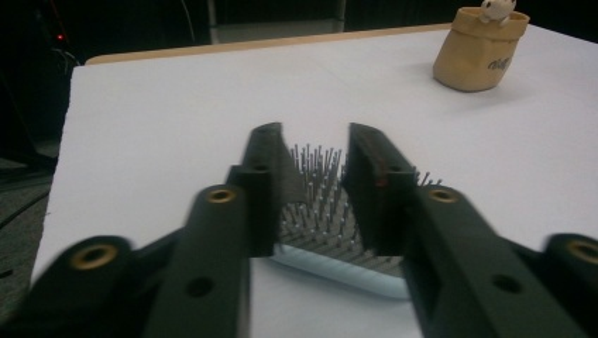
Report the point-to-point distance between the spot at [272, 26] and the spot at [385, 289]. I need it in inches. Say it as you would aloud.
seventy-three inches
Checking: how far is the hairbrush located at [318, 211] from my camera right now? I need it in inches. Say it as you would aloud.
six inches
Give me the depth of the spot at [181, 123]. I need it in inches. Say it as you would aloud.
eleven inches
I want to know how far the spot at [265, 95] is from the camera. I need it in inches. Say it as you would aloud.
thirteen inches
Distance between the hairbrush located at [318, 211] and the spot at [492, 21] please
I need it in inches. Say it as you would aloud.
twelve inches
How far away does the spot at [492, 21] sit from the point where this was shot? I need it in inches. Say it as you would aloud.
twelve inches
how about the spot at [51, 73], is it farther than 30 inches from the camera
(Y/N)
Y
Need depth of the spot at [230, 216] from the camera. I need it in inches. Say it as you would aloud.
three inches
